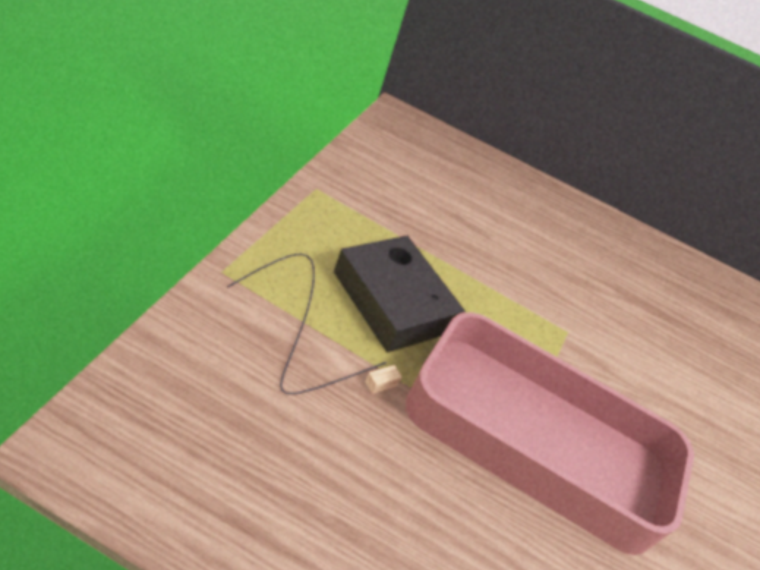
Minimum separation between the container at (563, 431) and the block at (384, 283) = 0.01 m
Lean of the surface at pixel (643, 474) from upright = 90°
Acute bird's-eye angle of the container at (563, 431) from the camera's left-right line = 27°
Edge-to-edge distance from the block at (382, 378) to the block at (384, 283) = 0.04 m
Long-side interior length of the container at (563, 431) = 0.36 m
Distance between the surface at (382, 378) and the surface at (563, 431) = 0.27 m
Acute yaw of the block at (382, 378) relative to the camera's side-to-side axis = 30°
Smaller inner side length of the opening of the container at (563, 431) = 0.17 m
